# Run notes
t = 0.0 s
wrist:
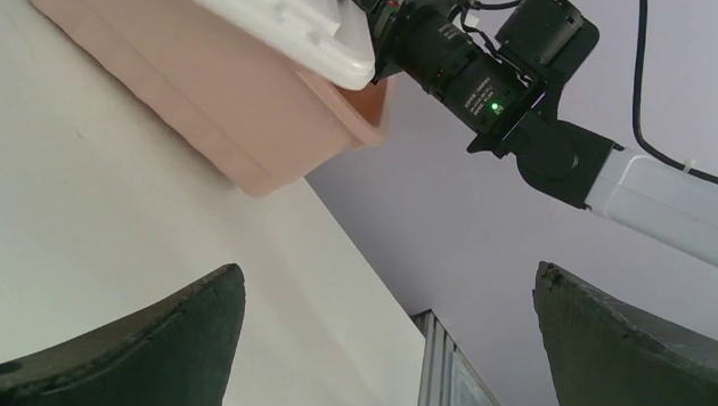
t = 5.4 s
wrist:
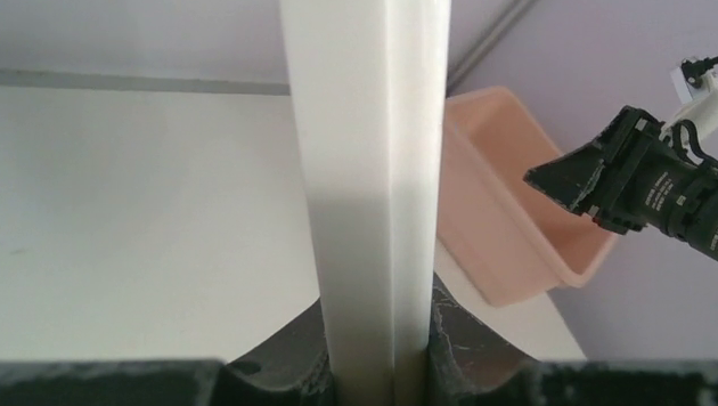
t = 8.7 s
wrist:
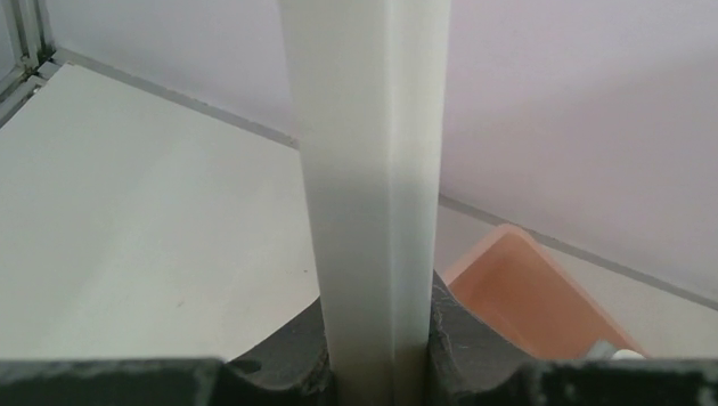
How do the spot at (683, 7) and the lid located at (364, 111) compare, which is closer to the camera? The lid located at (364, 111).
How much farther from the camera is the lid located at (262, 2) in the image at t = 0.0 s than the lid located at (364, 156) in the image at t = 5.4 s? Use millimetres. 255 millimeters.
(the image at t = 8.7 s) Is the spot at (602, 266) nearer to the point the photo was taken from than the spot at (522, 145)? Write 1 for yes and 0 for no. 0
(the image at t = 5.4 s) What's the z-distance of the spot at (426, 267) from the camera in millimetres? About 75 millimeters.
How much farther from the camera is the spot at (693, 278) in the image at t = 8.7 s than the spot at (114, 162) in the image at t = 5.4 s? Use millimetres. 255 millimeters.
